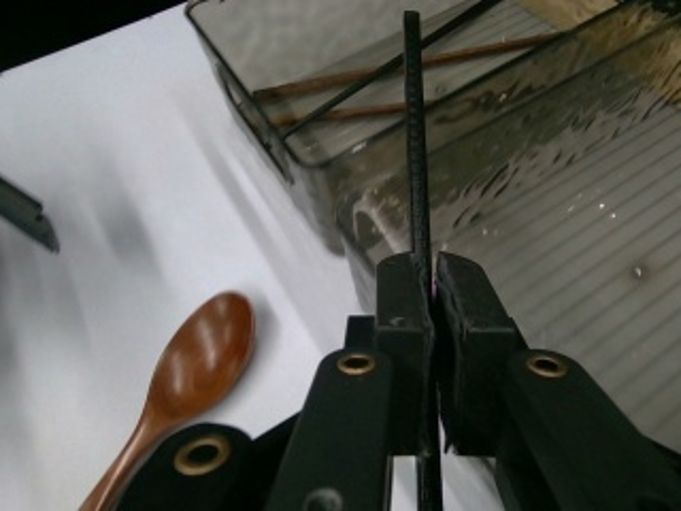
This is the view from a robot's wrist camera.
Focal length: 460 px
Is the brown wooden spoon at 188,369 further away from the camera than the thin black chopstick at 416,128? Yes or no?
Yes.
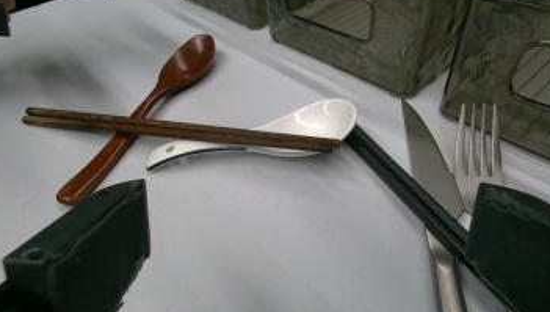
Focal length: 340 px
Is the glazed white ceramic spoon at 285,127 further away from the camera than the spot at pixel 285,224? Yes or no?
Yes.
